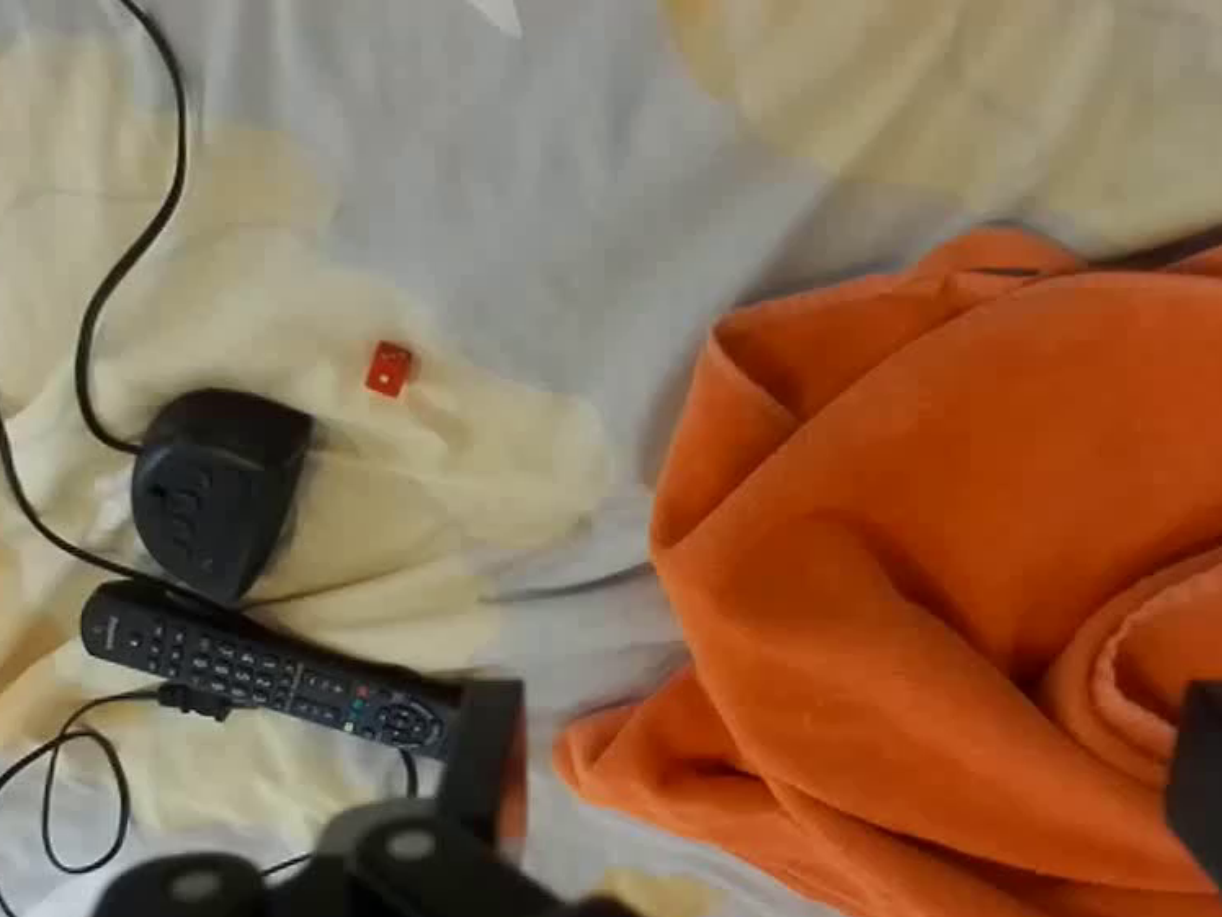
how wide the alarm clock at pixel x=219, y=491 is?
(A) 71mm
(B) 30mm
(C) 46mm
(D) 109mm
(A)
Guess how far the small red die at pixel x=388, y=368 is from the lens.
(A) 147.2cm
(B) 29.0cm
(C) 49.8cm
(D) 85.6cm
(C)
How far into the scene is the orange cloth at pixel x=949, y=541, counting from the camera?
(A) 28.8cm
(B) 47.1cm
(B)
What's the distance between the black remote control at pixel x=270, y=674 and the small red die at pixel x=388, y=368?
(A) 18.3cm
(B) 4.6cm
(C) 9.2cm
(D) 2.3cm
(A)
